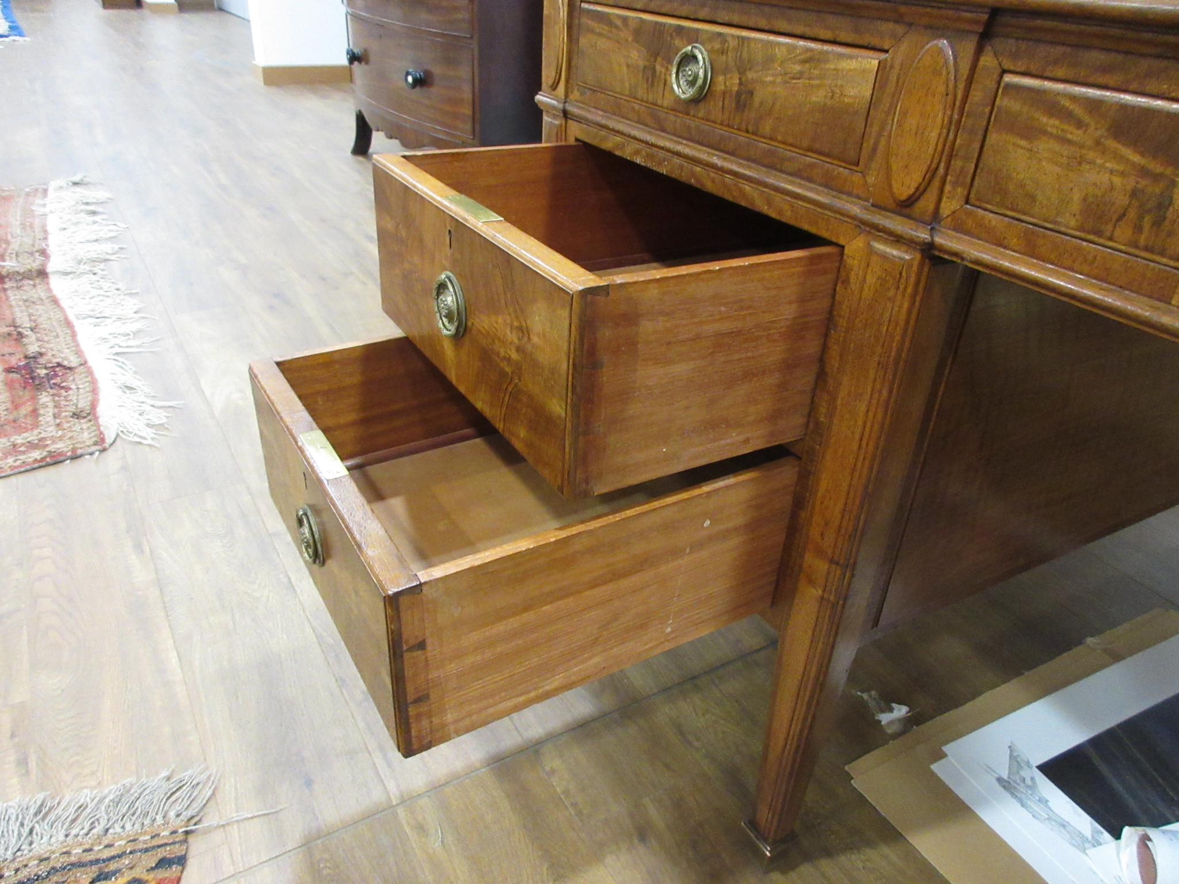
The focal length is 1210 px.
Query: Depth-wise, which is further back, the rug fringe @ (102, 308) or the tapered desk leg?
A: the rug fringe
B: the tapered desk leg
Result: A
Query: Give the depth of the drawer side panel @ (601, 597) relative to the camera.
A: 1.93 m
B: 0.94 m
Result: B
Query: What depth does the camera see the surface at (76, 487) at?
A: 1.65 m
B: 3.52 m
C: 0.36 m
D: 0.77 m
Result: A
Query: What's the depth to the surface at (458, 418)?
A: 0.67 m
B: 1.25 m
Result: B
